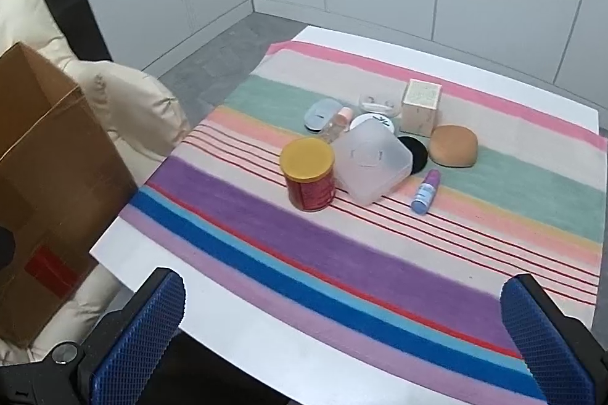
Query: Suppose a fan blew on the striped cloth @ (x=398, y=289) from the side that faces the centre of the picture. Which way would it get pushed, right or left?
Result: Right.
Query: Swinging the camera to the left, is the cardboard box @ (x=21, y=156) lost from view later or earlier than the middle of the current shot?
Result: Later.
